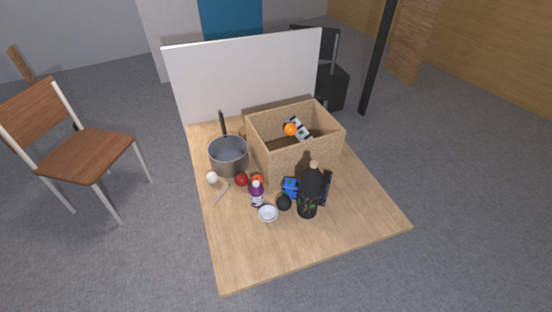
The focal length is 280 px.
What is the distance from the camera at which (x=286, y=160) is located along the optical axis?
49.22 inches

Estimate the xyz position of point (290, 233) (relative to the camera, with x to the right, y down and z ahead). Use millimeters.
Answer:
(61, 326, 1152)

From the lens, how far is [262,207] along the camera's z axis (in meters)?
1.213

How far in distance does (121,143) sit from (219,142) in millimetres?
798

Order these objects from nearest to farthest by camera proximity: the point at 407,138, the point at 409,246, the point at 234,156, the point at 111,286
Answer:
the point at 234,156
the point at 111,286
the point at 409,246
the point at 407,138

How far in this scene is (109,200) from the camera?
202.8 cm

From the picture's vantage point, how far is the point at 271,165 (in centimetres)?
123.2

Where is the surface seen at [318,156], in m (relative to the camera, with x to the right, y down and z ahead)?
(0.207, 0.002, 1.334)

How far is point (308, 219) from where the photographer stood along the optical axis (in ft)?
3.943

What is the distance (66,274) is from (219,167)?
4.010 feet

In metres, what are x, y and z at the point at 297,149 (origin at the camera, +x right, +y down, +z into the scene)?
(0.098, -0.028, 1.236)

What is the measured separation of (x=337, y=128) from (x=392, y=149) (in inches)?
52.43

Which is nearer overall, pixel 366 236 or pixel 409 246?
pixel 366 236

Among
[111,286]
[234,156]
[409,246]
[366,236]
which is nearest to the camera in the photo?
[366,236]

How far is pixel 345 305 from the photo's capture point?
1.535 meters

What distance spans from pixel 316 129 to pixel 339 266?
86.0 cm

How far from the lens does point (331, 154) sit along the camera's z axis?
136.6cm

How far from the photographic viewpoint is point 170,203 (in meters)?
2.012

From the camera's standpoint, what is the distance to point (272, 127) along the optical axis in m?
1.480

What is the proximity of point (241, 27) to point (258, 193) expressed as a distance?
1704mm

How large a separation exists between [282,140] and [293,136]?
0.232ft

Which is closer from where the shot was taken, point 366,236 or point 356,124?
point 366,236
